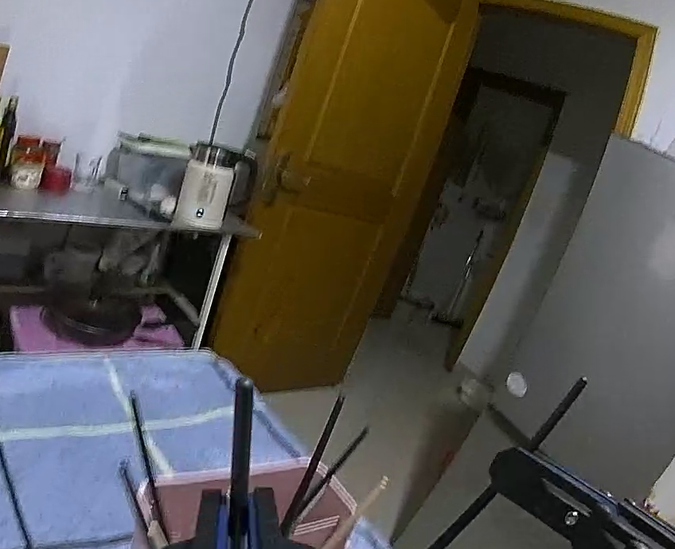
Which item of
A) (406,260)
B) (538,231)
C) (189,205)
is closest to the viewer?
(189,205)

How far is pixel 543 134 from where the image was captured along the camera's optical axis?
2917 millimetres

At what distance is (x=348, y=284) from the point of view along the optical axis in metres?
2.063

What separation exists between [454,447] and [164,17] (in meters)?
2.194

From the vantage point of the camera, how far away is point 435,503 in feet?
4.163

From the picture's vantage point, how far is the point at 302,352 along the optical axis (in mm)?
2061

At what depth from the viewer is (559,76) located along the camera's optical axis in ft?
8.915

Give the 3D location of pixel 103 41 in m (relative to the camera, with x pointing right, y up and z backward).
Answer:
(-0.698, 0.805, -1.353)

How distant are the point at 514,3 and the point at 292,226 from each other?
1376mm

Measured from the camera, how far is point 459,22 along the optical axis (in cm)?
184.6

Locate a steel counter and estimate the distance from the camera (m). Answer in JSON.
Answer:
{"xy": [50, 202], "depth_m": 1.161}

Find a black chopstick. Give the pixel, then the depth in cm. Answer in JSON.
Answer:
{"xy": [242, 433], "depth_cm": 11.5}

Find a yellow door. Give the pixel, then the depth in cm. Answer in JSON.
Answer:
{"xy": [360, 147], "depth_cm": 178.0}

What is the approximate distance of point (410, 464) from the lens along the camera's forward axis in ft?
6.369

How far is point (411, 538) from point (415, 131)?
1499 mm

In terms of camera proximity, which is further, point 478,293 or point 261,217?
point 478,293

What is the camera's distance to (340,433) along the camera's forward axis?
6.411 ft

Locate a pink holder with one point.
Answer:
[208, 481]

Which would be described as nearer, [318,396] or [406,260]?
[318,396]

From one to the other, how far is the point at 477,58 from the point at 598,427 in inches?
114.09

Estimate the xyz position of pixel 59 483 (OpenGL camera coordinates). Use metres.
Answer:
(-0.256, -0.189, -0.371)

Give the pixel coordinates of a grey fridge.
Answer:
(662, 306)
